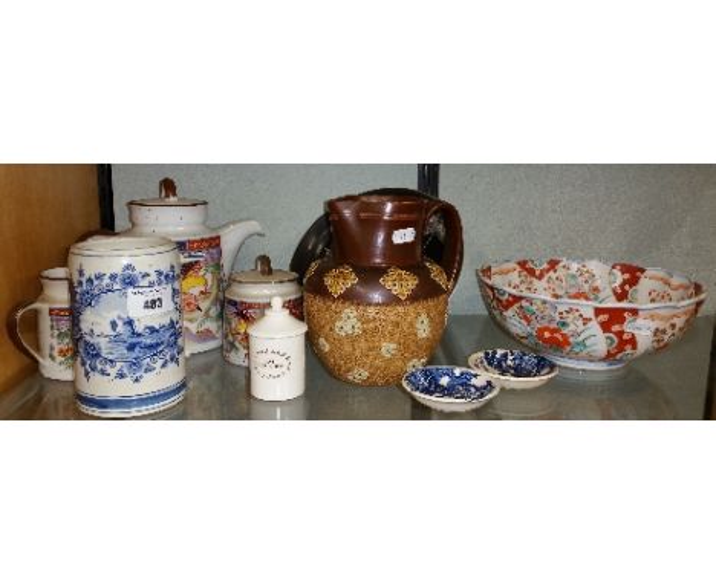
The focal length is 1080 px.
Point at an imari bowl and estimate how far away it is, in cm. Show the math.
Position in the image: (589, 308)
Edges: (484, 298), (695, 317)
Apparent span = sqrt((695 - 484)^2 + (317 - 298)^2) = 212 px
Physical span ≈ 20.9 cm
Distance from the camera = focal length * physical span / apparent span = 1080 * 20.9 / 212 = 106.5 cm
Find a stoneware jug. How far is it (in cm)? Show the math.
Position in the image: (381, 286)
Edges: (355, 382), (404, 190)
Apparent span = sqrt((404 - 355)^2 + (382 - 190)^2) = 198 px
Physical span ≈ 18.6 cm
Distance from the camera = focal length * physical span / apparent span = 1080 * 18.6 / 198 = 101.5 cm
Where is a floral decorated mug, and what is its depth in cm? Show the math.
Position in the image: (52, 326)
Edges: (49, 269), (54, 378)
Apparent span = sqrt((54 - 49)^2 + (378 - 269)^2) = 109 px
Physical span ≈ 10.4 cm
Distance from the camera = focal length * physical span / apparent span = 1080 * 10.4 / 109 = 103.0 cm
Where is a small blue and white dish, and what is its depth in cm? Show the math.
Position in the image: (513, 367)
Edges: (468, 361), (556, 373)
Apparent span = sqrt((556 - 468)^2 + (373 - 361)^2) = 89 px
Physical span ≈ 8.9 cm
Distance from the camera = focal length * physical span / apparent span = 1080 * 8.9 / 89 = 108.0 cm
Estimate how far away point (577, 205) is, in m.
1.264
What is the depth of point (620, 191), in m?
1.259
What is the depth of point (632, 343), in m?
1.042
